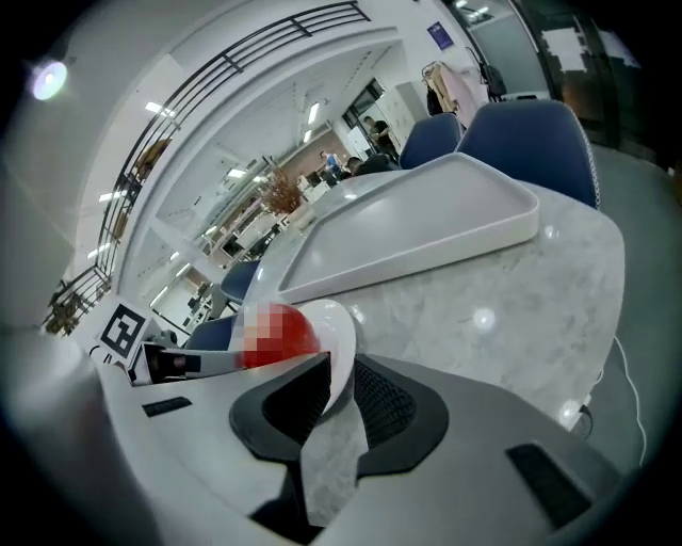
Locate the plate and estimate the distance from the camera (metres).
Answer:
(341, 324), 0.176 metres

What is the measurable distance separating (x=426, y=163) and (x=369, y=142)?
5884mm

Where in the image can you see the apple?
[279, 334]

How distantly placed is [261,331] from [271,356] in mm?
27

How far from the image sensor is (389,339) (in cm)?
14.1

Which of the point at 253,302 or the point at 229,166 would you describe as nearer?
the point at 253,302

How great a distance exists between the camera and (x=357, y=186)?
1.990ft

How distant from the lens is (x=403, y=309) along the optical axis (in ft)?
0.493

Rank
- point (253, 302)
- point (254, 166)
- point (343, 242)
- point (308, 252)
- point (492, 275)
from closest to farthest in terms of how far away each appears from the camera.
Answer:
point (492, 275) < point (343, 242) < point (308, 252) < point (253, 302) < point (254, 166)

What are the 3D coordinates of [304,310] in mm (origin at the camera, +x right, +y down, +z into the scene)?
(-55, 50, 227)

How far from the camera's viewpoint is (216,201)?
78.25 inches

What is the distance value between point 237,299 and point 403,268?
68.2 cm

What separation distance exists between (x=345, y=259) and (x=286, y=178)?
0.445 m

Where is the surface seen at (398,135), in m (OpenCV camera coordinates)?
(1.318, -3.327, 2.995)

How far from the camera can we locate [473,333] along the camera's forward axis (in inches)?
3.80

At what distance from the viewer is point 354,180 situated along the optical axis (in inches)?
28.36

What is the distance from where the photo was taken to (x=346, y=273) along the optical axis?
0.195m

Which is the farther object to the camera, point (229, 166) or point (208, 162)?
point (229, 166)

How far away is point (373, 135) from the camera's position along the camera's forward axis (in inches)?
106.93
